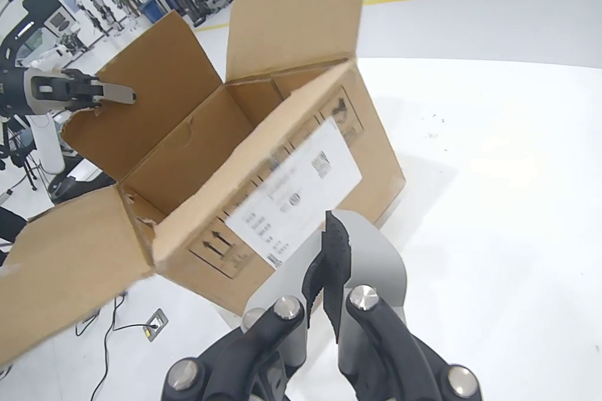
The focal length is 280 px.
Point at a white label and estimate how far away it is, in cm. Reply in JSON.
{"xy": [314, 179], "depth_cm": 25.3}
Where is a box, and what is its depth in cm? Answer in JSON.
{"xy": [201, 145], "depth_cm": 41.0}
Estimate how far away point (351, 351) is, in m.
0.092
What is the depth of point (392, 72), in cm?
55.1
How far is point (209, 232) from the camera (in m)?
0.212
